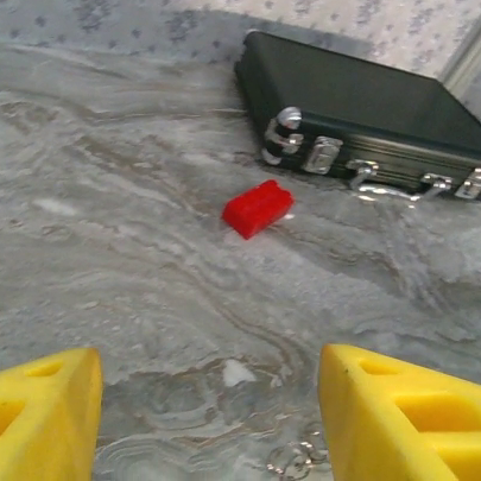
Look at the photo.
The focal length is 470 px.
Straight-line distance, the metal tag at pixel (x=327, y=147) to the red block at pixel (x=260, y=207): 10.5 cm.
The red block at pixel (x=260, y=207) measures 3.5 cm across.
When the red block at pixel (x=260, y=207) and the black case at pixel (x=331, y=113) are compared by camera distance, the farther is the black case.
